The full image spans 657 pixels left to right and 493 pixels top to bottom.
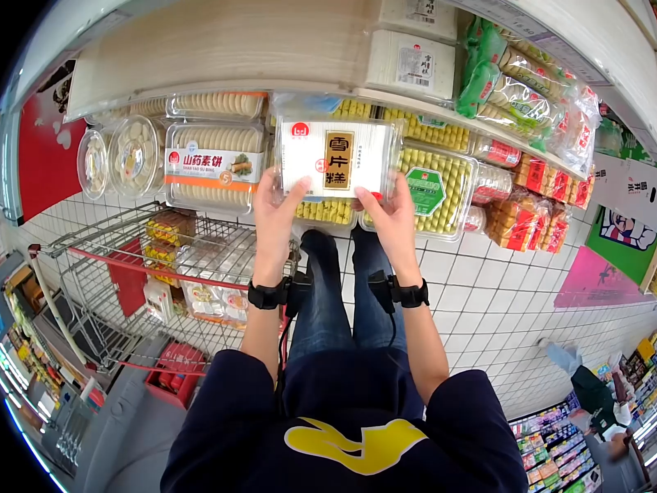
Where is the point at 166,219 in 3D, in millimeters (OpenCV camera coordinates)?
(-539, -85, 707)

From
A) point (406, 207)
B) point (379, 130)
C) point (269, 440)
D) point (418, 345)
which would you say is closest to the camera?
point (269, 440)

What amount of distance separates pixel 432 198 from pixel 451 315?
1.30 meters

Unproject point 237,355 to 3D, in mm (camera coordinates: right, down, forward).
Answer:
(-150, 172, 361)

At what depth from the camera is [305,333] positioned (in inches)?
25.84

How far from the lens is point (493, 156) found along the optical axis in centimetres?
51.2

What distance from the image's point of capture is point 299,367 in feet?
1.72

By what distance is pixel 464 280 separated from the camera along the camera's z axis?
1380 mm

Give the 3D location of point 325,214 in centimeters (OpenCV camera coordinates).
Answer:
(-0.8, -7.4, 57.9)

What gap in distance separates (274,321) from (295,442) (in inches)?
7.49

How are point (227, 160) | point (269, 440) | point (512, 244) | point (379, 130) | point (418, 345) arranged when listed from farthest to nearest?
point (512, 244) > point (227, 160) > point (418, 345) > point (379, 130) > point (269, 440)

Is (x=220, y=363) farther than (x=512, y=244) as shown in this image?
No

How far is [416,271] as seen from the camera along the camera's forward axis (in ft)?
1.12

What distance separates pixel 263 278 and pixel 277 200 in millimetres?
107

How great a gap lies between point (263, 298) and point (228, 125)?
384 mm

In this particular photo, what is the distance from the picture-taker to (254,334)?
355 mm

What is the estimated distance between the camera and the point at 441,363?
0.36m

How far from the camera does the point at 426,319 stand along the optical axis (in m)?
0.36

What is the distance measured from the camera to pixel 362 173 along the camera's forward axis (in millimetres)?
325

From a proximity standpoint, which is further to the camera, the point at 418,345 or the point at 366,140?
the point at 418,345

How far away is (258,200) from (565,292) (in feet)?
7.55

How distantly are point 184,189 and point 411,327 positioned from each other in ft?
1.90

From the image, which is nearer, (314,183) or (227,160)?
(314,183)
